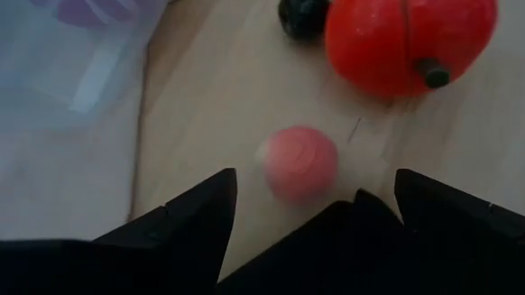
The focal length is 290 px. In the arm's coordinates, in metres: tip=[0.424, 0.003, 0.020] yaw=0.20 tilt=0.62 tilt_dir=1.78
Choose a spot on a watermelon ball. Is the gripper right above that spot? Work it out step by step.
Watermelon ball: at (298, 153)
Going straight down, the gripper lands at: (317, 186)
Error right in the image ≈ -0.008 m
Error up in the image ≈ 0.013 m
Image right, in the arm's axes = (cos(yaw), sin(yaw)) = (cos(0.20), sin(0.20)) = (0.980, 0.199)
Image up, in the arm's axes = (-sin(yaw), cos(yaw)) = (-0.199, 0.980)
Move = error right · image right + error up · image up = -0.008 · (0.980, 0.199) + 0.013 · (-0.199, 0.980) = (-0.010, 0.011) m
Target = tip + move = (0.424, 0.003) + (-0.010, 0.011) = (0.414, 0.014) m
Length of the move = √((-0.010)² + 0.011²) = 0.015 m
Lined up (within 0.02 m)? 0.015 < 0.02, so yes
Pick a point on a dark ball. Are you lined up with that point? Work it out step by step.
Dark ball: at (303, 4)
Going straight down, the gripper lands at: (317, 186)
Error right in the image ≈ -0.005 m
Error up in the image ≈ 0.078 m
Image right, in the arm's axes = (cos(yaw), sin(yaw)) = (cos(0.20), sin(0.20)) = (0.980, 0.199)
Image up, in the arm's axes = (-sin(yaw), cos(yaw)) = (-0.199, 0.980)
Move = error right · image right + error up · image up = -0.005 · (0.980, 0.199) + 0.078 · (-0.199, 0.980) = (-0.020, 0.075) m
Target = tip + move = (0.424, 0.003) + (-0.020, 0.075) = (0.404, 0.078) m
Length of the move = √((-0.020)² + 0.075²) = 0.078 m
Lined up (within 0.02 m)? 0.078 ≥ 0.02, so no
